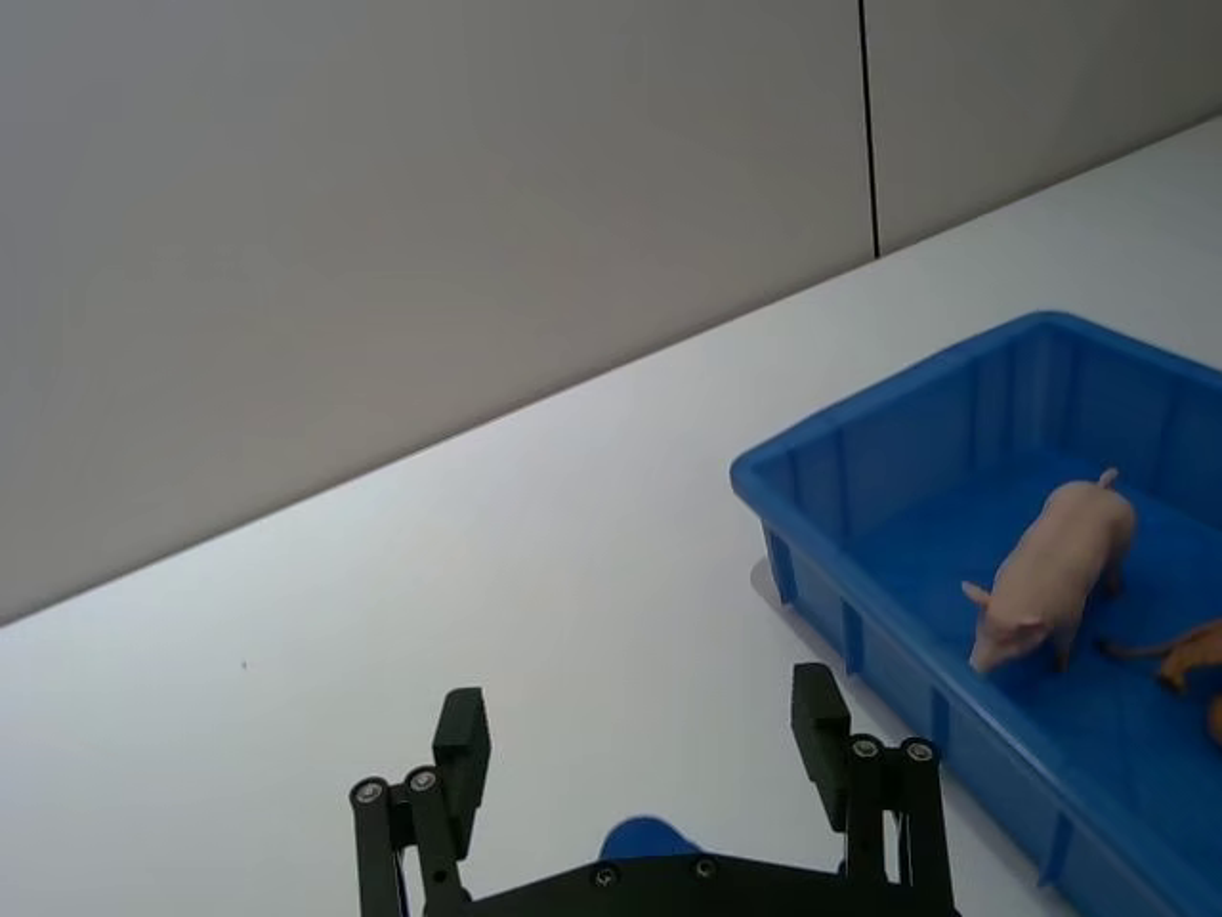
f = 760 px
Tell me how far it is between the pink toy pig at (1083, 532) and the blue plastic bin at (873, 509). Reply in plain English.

They're about 9.5 centimetres apart.

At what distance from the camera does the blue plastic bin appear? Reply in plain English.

Around 34.5 centimetres.

